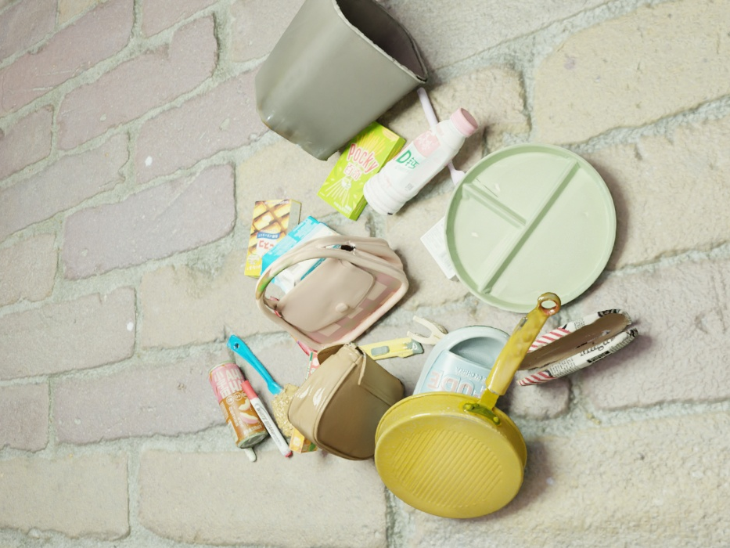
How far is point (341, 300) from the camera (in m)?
1.02
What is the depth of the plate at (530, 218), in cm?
97.9
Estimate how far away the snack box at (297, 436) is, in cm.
111.9
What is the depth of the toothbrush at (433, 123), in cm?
111.7
